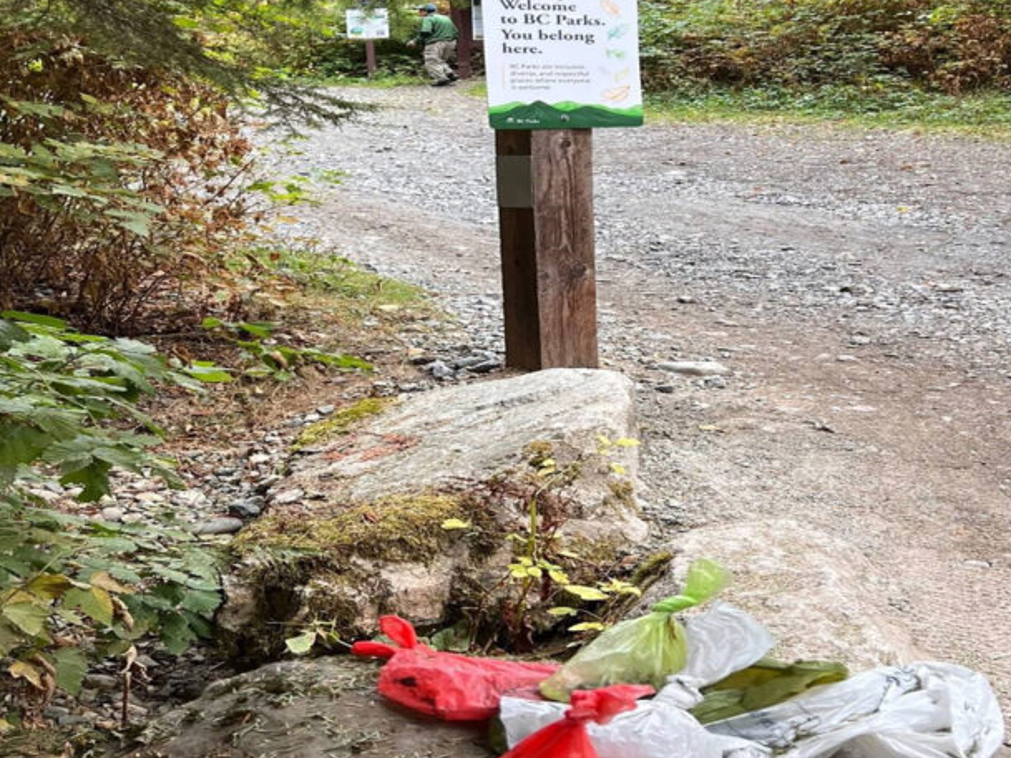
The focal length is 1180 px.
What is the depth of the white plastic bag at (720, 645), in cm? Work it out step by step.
Opposite edges: (686, 645), (774, 645)
True size ~ 19.8 cm
Size in pixels = 774 - 686 = 88 px
Distance = focal length * true size / size in pixels = 1180 * 19.8 / 88 = 265.5 cm
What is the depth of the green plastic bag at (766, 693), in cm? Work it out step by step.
Opposite edges: (691, 713), (845, 665)
True size ~ 34.2 cm
Size in pixels = sqrt((845 - 691)**2 + (713 - 665)**2) = 161 px
Distance = focal length * true size / size in pixels = 1180 * 34.2 / 161 = 250.7 cm
